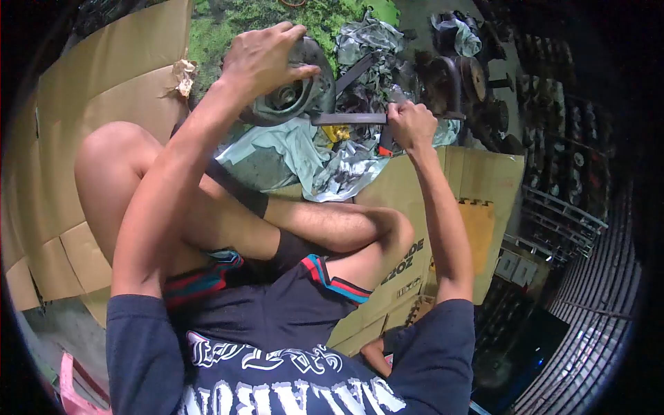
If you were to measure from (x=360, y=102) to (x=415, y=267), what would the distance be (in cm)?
76.6

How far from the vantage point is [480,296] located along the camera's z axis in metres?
0.883

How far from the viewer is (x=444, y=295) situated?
28.4 cm

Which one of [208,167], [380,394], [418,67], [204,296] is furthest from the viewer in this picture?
[418,67]

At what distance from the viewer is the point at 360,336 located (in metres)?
0.869

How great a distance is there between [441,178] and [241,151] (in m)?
0.391

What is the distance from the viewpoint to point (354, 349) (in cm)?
89.3

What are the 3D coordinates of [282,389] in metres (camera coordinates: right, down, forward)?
(-0.050, 0.212, 0.186)

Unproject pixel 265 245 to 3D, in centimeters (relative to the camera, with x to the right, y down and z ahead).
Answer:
(-11.2, 6.2, 39.3)

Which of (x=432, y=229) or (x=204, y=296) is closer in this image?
(x=204, y=296)

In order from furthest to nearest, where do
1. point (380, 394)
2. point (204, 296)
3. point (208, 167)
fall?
point (208, 167), point (204, 296), point (380, 394)

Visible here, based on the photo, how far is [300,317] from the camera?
387mm

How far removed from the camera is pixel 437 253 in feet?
1.124

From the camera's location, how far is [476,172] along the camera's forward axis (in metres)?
0.705

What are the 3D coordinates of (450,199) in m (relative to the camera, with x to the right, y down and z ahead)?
(0.218, -0.024, 0.323)

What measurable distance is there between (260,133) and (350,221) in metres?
0.267

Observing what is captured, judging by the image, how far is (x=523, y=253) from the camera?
4.949 feet

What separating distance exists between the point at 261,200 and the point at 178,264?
215 mm

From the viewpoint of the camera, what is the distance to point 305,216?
17.22 inches

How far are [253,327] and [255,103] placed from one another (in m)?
0.374

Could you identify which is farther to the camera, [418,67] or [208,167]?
[418,67]

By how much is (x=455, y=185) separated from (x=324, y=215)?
63.0cm
